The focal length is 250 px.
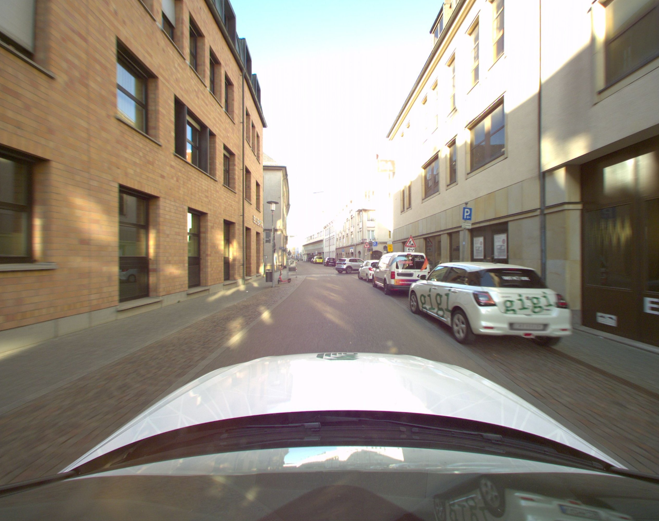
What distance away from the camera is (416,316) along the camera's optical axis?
6598mm

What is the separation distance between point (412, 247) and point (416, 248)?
0.50 meters

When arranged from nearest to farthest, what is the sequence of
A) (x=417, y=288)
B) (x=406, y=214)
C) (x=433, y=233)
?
(x=417, y=288) → (x=433, y=233) → (x=406, y=214)

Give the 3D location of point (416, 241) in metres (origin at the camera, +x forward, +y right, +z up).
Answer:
(16.67, 5.81, 1.25)

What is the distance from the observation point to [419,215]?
16079mm

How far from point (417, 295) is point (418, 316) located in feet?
1.80

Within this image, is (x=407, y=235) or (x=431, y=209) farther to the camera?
(x=407, y=235)

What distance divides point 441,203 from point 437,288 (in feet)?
29.5

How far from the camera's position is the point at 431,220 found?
14311 millimetres

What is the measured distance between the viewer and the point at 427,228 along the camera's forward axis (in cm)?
1494

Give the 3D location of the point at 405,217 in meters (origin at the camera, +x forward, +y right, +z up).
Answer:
(18.89, 5.71, 3.17)

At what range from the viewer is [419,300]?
6689 millimetres

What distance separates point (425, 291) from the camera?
6.31 m

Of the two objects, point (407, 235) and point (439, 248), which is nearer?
point (439, 248)

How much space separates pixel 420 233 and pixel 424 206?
68.7 inches

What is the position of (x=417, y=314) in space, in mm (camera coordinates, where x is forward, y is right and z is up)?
(6838, 2400, -1452)

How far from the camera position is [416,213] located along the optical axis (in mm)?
16644

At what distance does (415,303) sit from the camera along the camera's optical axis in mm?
6894

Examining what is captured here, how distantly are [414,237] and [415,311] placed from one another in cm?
1092

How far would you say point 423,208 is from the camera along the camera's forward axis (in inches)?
610

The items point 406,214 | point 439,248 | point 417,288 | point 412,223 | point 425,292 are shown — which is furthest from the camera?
point 406,214

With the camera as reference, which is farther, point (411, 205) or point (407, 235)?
point (407, 235)

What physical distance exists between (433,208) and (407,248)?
318 centimetres
